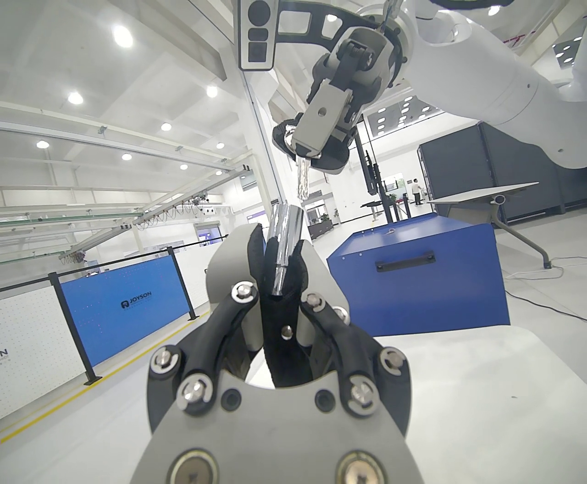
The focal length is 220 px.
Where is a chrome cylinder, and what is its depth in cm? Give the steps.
Location: (286, 217)
Endpoints: (273, 295), (289, 205)
Size in the image = √((289 - 273)² + (295 - 205)²) = 91 px
Real size ≈ 5.2 cm
Distance from the camera = focal length · real size / size in the image = 220 · 5.2 / 91 = 12.6 cm
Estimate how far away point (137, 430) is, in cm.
127.9
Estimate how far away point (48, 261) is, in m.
4.743
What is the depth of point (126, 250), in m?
5.965
